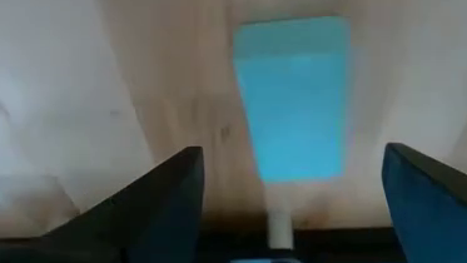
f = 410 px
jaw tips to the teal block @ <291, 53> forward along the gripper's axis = 0.013 metres
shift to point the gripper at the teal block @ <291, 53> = left: 0.000 metres; up: 0.027 metres
